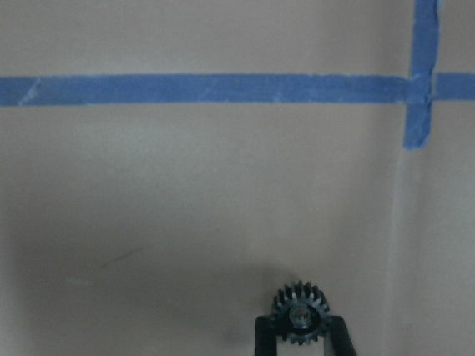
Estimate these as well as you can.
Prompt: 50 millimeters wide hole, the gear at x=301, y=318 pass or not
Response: yes

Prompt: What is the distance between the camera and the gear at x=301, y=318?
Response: Roughly 5.9 inches from the viewpoint.

